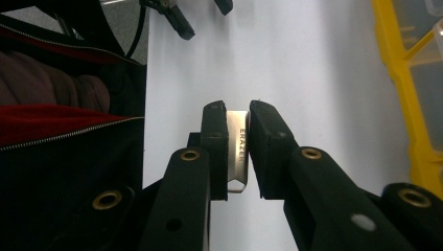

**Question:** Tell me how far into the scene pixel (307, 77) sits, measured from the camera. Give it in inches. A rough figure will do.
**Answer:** 12 inches from the camera.

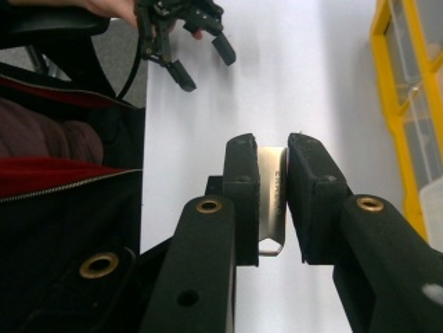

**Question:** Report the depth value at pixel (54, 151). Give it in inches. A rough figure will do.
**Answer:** 17 inches.

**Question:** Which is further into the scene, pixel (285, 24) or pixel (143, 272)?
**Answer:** Pixel (285, 24) is the more distant one.

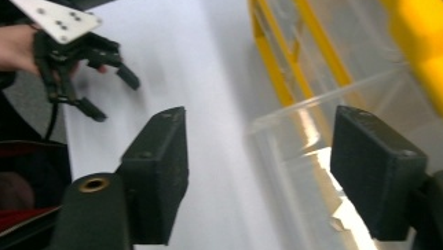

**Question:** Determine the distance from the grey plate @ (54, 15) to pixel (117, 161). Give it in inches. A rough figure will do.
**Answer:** Roughly 8 inches.

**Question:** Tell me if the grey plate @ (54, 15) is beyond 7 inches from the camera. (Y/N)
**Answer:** Y

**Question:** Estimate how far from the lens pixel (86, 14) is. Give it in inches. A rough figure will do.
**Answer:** The camera is 15 inches from pixel (86, 14).

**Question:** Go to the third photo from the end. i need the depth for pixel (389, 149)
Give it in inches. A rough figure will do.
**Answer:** I'd estimate 11 inches.

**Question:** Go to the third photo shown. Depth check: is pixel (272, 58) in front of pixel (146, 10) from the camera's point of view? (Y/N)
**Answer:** Y

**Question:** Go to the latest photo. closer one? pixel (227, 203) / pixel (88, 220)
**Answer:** The nearer one is pixel (88, 220).

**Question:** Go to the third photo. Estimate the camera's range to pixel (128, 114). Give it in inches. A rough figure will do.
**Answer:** 19 inches.

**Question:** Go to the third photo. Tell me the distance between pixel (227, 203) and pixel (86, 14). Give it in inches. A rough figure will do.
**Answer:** I'd say 12 inches.

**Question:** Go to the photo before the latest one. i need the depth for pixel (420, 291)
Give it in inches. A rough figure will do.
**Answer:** Approximately 2 inches.

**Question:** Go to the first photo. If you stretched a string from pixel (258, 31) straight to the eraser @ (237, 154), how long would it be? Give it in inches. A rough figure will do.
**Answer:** Looks like 12 inches.

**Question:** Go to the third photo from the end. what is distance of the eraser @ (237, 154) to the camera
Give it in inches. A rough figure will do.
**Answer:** 4 inches, roughly.

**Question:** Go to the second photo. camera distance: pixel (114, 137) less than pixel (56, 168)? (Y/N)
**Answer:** N

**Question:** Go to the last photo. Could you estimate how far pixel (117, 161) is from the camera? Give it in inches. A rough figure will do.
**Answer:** That's 18 inches.

